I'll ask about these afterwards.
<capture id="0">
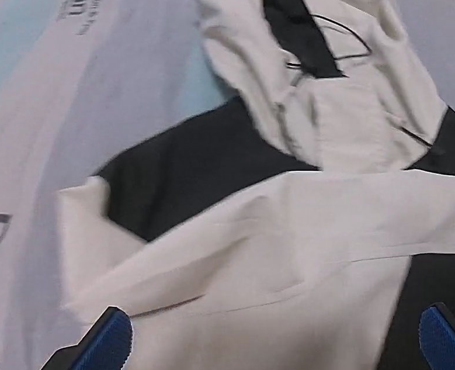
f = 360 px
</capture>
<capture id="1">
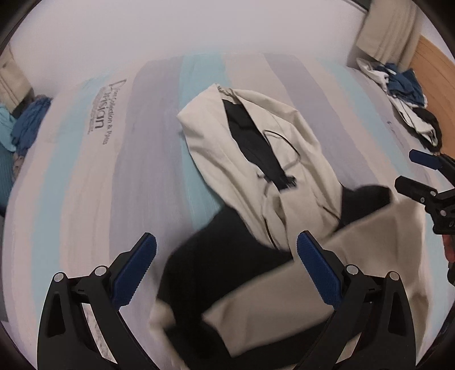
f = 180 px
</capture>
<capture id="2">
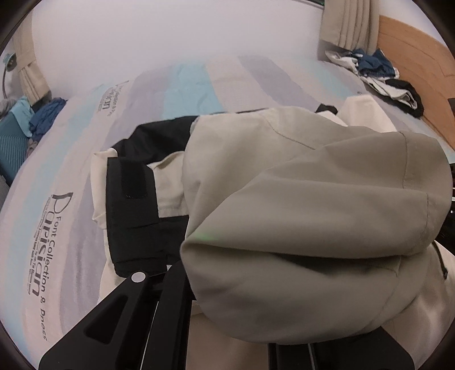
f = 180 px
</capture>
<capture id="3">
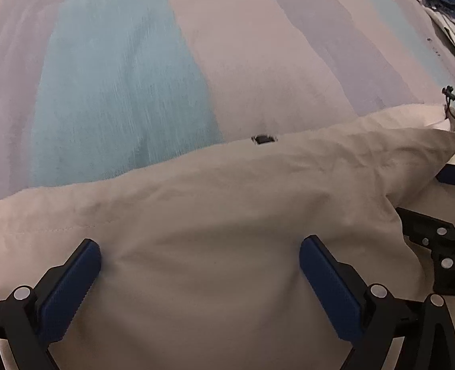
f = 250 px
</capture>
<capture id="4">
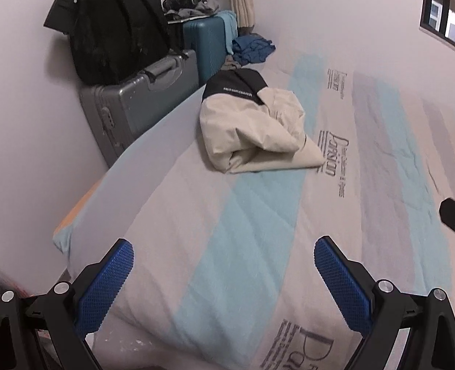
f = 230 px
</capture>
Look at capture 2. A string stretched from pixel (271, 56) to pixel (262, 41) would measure 10 cm.
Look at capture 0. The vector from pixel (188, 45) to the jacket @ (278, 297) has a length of 33 cm.
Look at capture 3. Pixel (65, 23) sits 18 cm from the camera.
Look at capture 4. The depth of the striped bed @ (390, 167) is 54 cm.
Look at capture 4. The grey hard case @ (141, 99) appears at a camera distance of 64 cm.
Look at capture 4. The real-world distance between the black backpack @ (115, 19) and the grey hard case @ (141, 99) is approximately 28 cm.
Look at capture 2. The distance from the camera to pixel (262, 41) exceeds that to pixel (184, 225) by 46 cm.
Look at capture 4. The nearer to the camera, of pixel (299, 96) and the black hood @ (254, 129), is the black hood @ (254, 129).
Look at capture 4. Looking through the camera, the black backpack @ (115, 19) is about 48 cm away.
